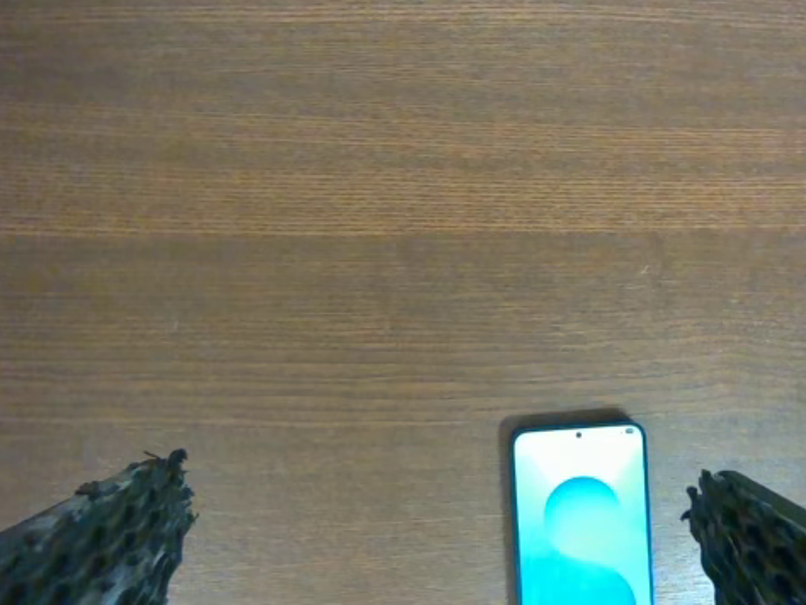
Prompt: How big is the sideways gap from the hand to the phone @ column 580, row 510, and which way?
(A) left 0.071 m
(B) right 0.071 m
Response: (B) right 0.071 m

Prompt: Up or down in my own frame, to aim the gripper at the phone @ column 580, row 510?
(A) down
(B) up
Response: (A) down

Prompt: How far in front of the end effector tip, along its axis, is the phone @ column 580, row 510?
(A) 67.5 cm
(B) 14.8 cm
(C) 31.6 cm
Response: (B) 14.8 cm

